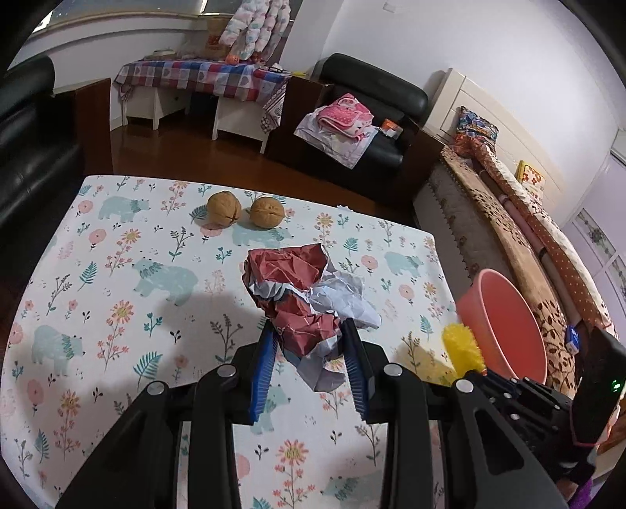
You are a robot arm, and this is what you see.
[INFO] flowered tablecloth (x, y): <117, 297>
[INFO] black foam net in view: no
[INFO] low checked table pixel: <204, 78>
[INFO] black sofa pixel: <372, 114>
